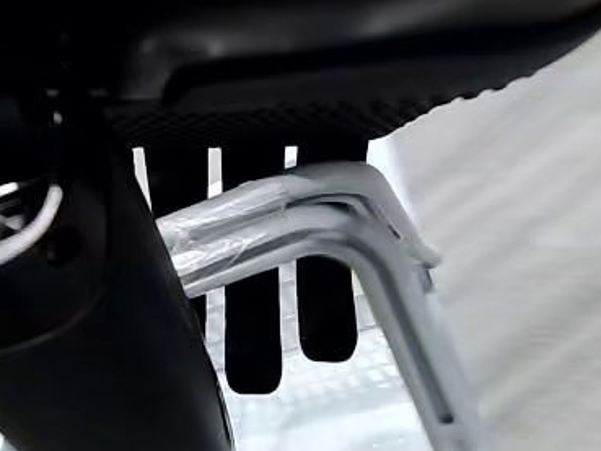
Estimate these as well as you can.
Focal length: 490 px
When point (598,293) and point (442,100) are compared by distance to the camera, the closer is point (442,100).
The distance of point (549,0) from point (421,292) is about 7.5 centimeters.
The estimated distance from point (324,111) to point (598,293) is 71.2 centimeters.
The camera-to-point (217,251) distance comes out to 10.6 centimeters.
